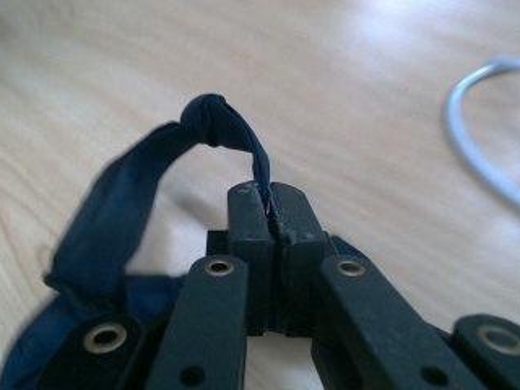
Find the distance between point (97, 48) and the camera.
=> It's roughly 9.2 inches from the lens.
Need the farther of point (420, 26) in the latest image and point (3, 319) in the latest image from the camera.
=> It would be point (420, 26) in the latest image.
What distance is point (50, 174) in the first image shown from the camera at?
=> Close to 6.4 inches.
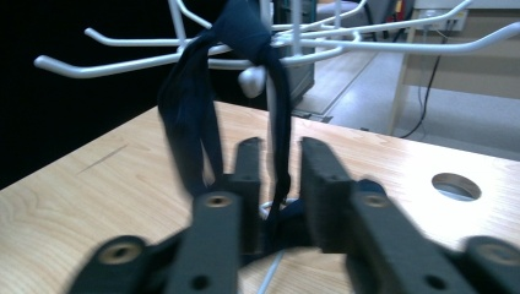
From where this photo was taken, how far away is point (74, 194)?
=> Somewhere near 14.2 inches.
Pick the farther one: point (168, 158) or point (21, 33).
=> I'd go with point (21, 33).
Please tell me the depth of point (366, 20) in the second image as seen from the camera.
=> Somewhere near 101.2 inches.
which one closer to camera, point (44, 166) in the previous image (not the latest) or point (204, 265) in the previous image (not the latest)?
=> That would be point (204, 265) in the previous image (not the latest).
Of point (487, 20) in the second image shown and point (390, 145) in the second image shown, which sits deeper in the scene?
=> Point (487, 20) in the second image shown, it's more distant.
